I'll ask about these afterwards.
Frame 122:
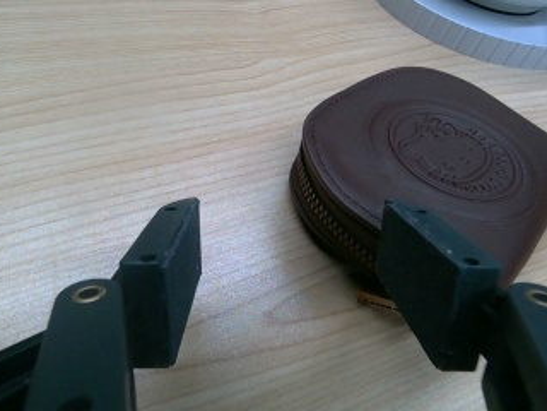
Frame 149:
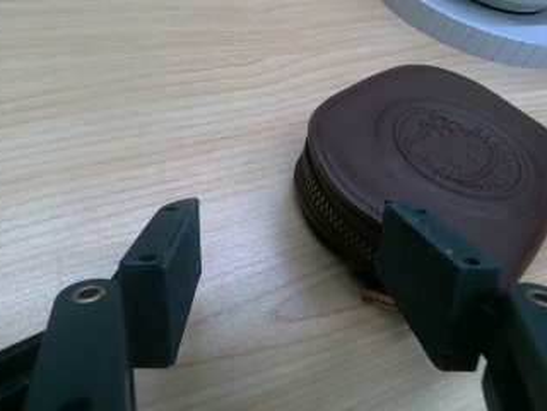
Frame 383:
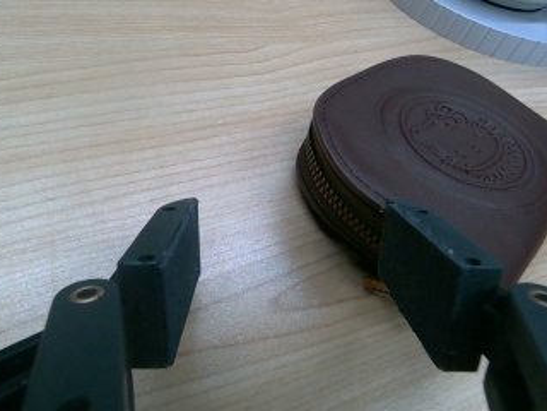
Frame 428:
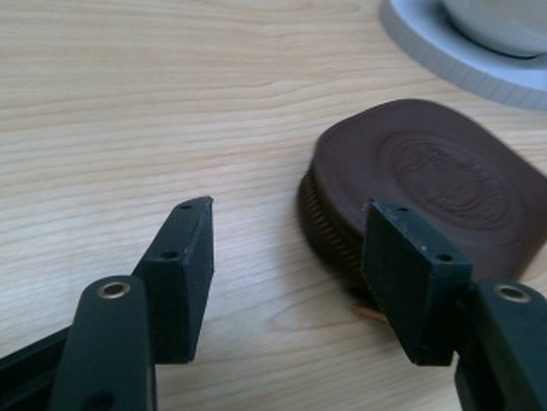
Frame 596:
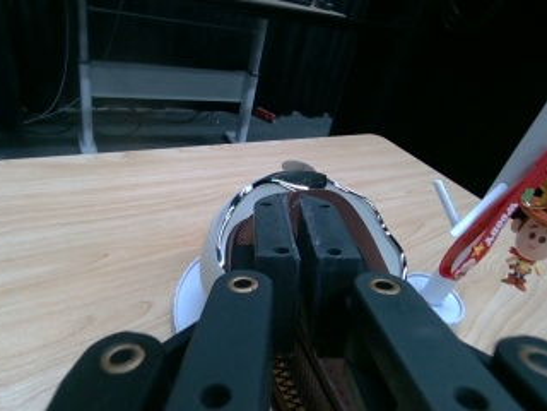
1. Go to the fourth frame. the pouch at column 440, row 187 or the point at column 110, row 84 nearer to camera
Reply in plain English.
The pouch at column 440, row 187 is nearer the lens.
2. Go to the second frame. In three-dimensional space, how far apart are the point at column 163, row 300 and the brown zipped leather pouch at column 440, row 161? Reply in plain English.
I'd say 0.106 metres.
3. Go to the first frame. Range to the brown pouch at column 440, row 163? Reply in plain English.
About 0.133 metres from the camera.
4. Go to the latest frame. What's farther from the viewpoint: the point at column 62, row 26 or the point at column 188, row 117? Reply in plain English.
I'd go with the point at column 188, row 117.
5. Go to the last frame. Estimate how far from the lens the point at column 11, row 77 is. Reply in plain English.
The depth is 1.220 metres.
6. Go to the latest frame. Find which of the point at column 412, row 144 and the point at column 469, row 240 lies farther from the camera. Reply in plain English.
My answer is the point at column 412, row 144.
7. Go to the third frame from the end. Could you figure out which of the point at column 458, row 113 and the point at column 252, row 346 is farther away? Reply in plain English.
The point at column 458, row 113 is deeper.
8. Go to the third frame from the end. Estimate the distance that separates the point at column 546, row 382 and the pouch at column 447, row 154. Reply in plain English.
About 0.092 metres.
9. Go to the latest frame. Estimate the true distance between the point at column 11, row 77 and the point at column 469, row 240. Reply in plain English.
~1.485 metres
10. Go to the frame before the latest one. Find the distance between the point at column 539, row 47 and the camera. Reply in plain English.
Roughly 0.251 metres from the viewpoint.
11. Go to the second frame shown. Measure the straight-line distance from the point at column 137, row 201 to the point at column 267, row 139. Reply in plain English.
Approximately 0.063 metres.
